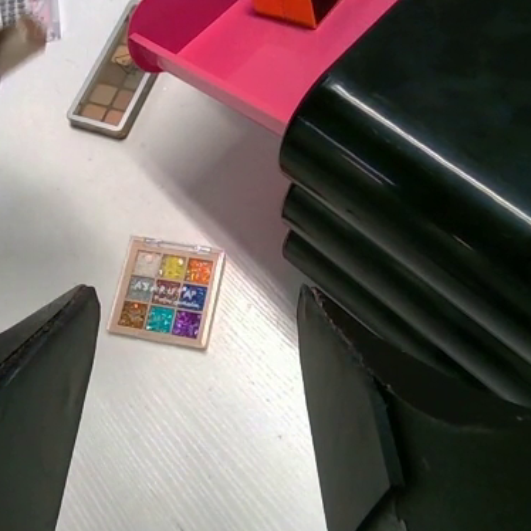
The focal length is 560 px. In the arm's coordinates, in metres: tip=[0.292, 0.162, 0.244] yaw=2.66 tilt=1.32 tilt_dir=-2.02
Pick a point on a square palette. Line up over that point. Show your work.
Square palette: pixel (171, 280)
Spot straight below the gripper: (249, 411)
Gap right in the image: about -0.054 m
Gap up in the image: about 0.089 m
Image right, in the arm's axes = (cos(yaw), sin(yaw)) = (cos(2.66), sin(2.66)) = (-0.886, 0.463)
Image up, in the arm's axes = (-sin(yaw), cos(yaw)) = (-0.463, -0.886)
Move = gap right * image right + gap up * image up = -0.054 * (-0.886, 0.463) + 0.089 * (-0.463, -0.886) = (0.007, -0.104) m
Goal = tip + move = (0.292, 0.162) + (0.007, -0.104) = (0.299, 0.058) m
Distance to move = sqrt(0.007^2 + (-0.104)^2) = 0.104 m
Lined up already (within 0.02 m)? 0.104 >= 0.02, so no
